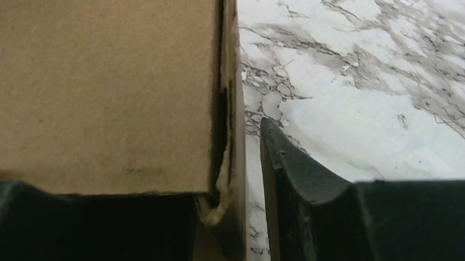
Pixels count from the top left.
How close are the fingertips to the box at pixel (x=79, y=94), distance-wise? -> Around 0.096 metres, I'd say.
